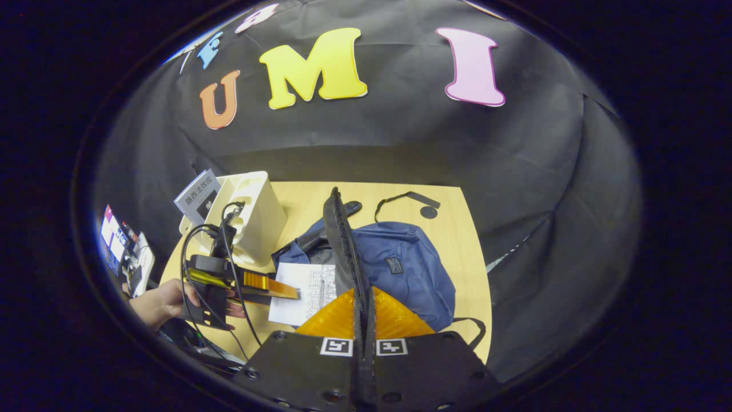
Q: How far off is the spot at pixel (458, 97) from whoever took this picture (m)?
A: 0.344 m.
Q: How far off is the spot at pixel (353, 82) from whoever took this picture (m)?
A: 0.410 m.
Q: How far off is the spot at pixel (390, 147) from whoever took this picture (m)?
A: 0.546 m.
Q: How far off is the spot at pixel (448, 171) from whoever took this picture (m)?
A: 0.575 m.
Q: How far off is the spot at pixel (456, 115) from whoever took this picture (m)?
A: 0.397 m.
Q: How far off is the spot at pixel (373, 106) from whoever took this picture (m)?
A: 0.454 m.
